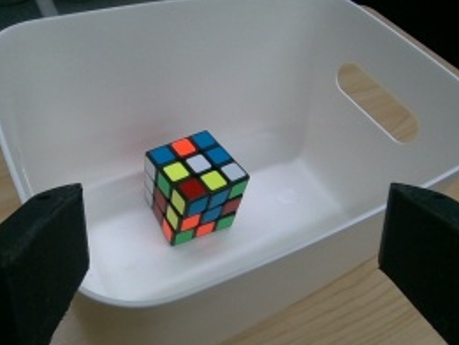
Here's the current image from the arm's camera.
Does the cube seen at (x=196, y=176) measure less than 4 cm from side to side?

no

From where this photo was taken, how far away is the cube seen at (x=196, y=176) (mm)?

269 mm

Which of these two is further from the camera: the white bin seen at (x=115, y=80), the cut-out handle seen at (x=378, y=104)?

the cut-out handle

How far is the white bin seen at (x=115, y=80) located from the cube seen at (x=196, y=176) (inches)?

3.5 in

